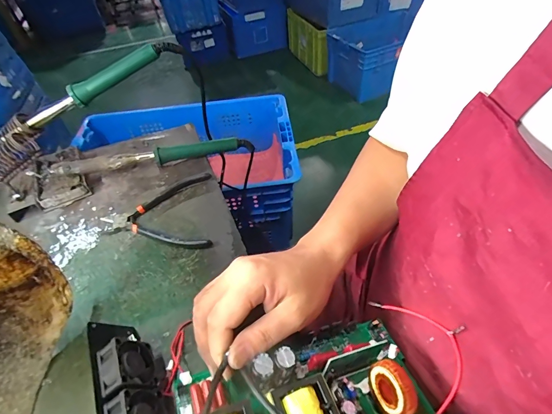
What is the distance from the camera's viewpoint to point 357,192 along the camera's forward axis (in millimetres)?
384

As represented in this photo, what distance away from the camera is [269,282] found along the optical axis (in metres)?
0.27

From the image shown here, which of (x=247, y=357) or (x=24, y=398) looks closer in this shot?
(x=247, y=357)

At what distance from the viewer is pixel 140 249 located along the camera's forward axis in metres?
0.41

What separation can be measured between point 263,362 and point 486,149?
218 millimetres

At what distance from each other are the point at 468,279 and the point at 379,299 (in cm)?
14.4

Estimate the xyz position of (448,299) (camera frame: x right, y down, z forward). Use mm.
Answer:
(139, 74, 267)

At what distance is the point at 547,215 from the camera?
0.572 feet

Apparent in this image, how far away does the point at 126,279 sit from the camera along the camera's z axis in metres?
0.38

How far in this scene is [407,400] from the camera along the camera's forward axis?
0.26 metres

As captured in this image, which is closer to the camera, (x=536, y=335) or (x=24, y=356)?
(x=536, y=335)

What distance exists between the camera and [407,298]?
31.3 centimetres

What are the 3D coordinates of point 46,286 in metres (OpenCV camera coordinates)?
(-0.212, 0.073, 0.306)

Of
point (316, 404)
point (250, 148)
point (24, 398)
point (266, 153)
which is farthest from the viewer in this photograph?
point (266, 153)

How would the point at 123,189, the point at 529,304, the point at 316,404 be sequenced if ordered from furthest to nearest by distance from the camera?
the point at 123,189 > the point at 316,404 > the point at 529,304

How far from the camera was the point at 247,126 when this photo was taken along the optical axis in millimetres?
1101

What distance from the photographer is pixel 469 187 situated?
23.1 cm

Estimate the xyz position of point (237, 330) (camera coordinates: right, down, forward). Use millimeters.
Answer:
(-30, 97, 261)

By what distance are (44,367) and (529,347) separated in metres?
0.40

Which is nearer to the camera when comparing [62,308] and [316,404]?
[316,404]

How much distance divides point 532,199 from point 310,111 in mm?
2083

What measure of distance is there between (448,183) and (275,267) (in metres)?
0.15

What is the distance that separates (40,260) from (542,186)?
37.7 centimetres
